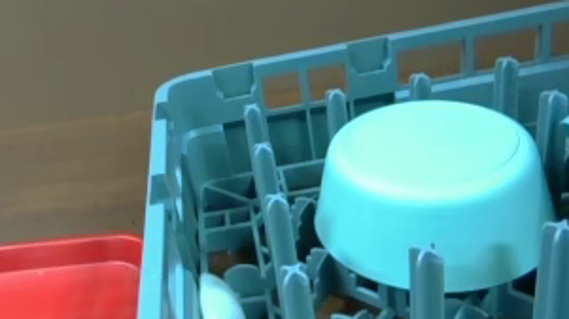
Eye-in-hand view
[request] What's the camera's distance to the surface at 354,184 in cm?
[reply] 30.7
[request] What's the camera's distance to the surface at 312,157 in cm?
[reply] 46.3
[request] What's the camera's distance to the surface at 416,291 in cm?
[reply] 26.0
